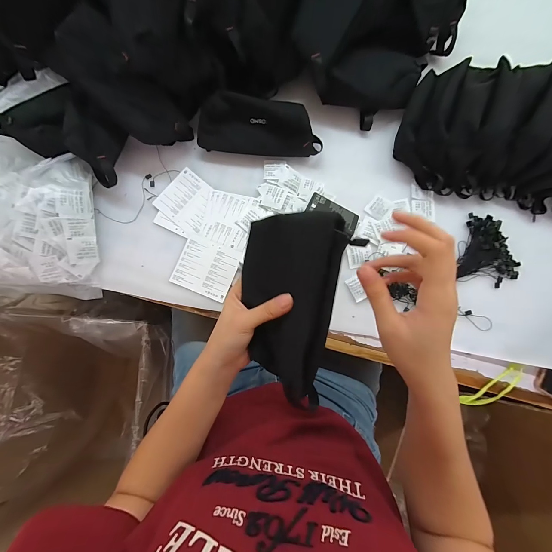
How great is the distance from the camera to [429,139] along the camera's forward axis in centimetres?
42.5

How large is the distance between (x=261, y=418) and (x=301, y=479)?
3.46 inches

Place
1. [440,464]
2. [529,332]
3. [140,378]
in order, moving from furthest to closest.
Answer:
[140,378]
[529,332]
[440,464]

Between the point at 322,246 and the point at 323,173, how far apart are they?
30.0 centimetres

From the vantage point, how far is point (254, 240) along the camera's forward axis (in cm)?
24.9

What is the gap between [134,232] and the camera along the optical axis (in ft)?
1.478

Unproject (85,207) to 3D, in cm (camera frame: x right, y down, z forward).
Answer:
(-31.7, -11.5, 43.0)

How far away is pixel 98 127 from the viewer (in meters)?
0.411

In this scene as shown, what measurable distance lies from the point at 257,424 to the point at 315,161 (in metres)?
0.433

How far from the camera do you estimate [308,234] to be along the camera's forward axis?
0.224m

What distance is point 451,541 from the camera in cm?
25.8

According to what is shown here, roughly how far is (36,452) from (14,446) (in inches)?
5.02

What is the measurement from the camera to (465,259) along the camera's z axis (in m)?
0.438

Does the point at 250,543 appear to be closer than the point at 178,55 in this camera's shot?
Yes

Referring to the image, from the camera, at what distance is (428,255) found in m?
0.202

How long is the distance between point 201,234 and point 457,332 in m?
0.460

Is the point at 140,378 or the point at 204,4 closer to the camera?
the point at 204,4

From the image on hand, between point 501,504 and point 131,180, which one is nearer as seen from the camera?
point 131,180

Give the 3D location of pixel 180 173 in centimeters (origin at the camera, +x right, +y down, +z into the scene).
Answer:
(-17.2, -18.5, 46.6)

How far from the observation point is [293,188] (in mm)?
456

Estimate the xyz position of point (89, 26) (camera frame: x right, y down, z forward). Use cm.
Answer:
(-26.2, -35.0, 36.3)

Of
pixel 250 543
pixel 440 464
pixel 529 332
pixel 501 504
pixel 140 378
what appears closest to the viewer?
pixel 250 543

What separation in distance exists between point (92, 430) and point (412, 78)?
1384 mm
